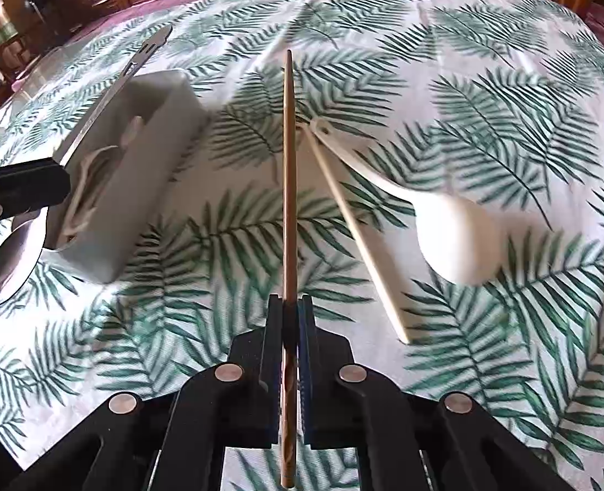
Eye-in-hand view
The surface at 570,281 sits one hundred seventy-one millimetres from the camera.
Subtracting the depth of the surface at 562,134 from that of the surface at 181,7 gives three hundred forty millimetres.
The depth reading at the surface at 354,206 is two hundred thirty-one millimetres.
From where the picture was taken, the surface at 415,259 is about two hundred three millimetres away.
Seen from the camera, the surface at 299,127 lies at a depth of two hundred eighty-three millimetres.
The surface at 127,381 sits one hundred ninety-two millimetres from the camera.
